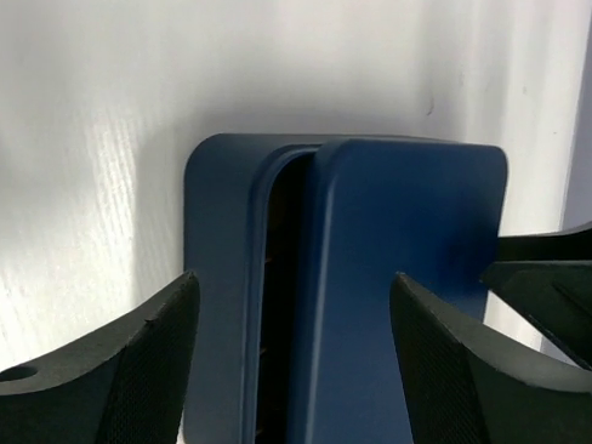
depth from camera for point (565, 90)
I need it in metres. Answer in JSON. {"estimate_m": 0.498}
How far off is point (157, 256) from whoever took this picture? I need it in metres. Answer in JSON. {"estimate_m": 0.224}
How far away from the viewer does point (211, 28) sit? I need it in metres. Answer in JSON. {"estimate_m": 0.217}
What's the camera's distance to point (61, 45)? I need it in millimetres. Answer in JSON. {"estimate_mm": 179}
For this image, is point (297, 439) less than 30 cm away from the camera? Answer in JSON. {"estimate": true}
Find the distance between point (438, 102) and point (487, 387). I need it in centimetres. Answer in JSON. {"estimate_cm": 30.5}
